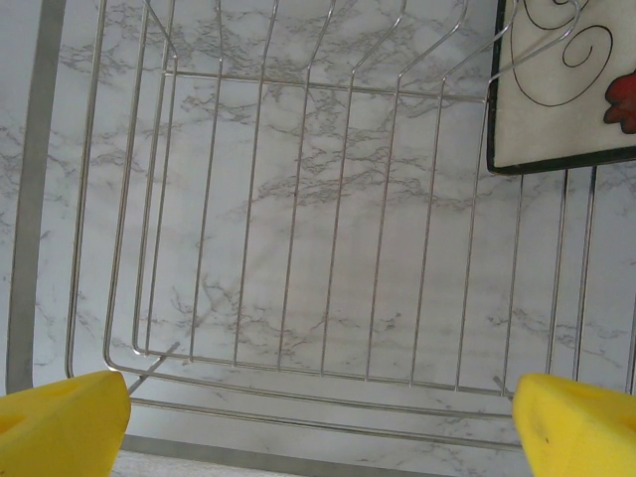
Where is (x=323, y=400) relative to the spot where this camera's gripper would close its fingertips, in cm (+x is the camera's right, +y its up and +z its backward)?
(0.4, -8.1, -19.4)

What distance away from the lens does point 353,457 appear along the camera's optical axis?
28.4 centimetres

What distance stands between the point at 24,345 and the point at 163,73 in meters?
0.209

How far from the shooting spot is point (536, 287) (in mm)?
281

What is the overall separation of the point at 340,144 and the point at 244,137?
71mm

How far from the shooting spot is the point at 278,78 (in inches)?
11.49

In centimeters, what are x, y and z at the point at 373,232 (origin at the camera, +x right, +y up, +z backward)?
(4.1, 0.7, -28.7)

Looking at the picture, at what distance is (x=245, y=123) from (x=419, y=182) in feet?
0.447

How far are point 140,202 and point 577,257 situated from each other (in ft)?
1.068

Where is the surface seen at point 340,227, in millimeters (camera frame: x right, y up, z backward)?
(17, 11, -288)

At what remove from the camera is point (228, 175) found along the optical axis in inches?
11.51

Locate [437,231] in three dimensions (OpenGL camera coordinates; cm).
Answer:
(8.8, 0.8, -28.5)

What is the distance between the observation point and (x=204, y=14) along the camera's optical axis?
29.5 centimetres

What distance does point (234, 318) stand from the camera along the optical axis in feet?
0.953

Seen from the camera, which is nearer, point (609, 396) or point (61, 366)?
point (609, 396)

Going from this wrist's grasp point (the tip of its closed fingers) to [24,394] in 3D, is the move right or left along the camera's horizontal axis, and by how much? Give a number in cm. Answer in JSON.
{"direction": "left", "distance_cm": 6.0}

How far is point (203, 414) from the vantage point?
29.0 centimetres

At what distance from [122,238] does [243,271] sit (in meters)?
0.092

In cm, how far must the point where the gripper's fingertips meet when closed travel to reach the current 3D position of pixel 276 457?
11.4

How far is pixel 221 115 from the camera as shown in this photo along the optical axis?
0.962 ft

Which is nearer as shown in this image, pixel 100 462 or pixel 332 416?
pixel 100 462

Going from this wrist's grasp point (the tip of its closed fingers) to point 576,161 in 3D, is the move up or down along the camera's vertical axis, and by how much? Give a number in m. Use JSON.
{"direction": "up", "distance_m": 0.077}

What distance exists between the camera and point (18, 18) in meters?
0.301

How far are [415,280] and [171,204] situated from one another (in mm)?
190
